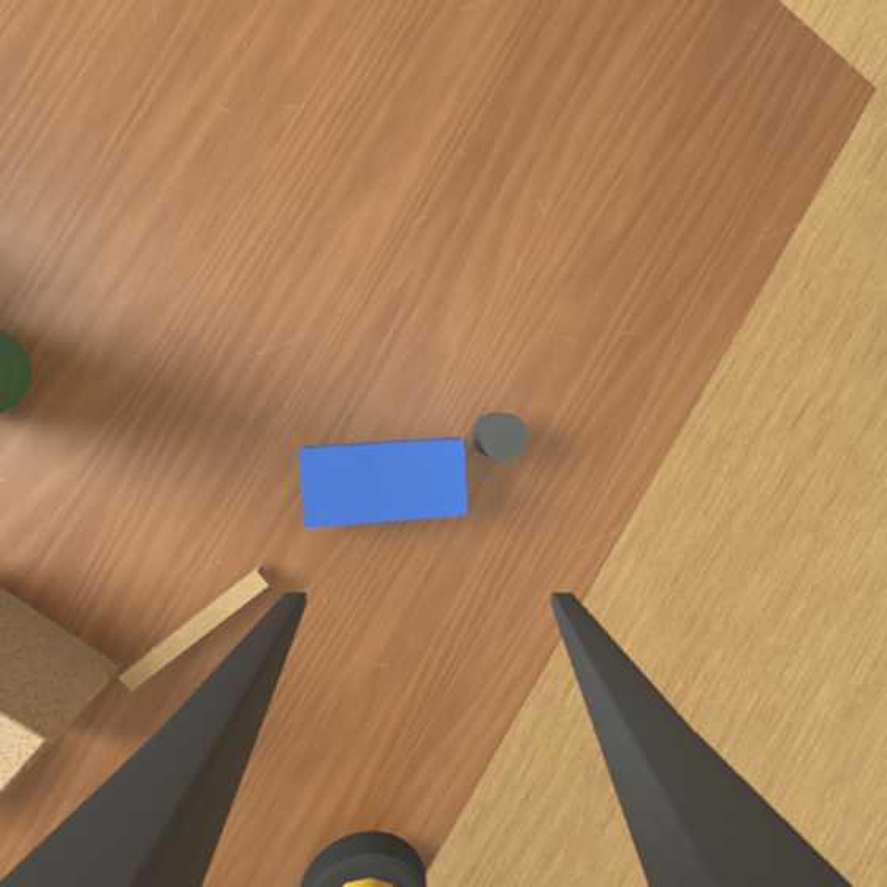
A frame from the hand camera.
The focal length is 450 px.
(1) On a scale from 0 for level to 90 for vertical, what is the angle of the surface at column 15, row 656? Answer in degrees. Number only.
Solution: 90
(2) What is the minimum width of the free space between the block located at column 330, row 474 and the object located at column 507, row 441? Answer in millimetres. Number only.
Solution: 11
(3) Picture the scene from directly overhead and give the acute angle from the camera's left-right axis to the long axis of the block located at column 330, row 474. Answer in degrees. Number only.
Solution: 3
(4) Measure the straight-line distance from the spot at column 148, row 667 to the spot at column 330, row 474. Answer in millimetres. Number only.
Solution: 167
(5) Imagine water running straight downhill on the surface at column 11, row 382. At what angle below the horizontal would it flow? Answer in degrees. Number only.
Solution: 84
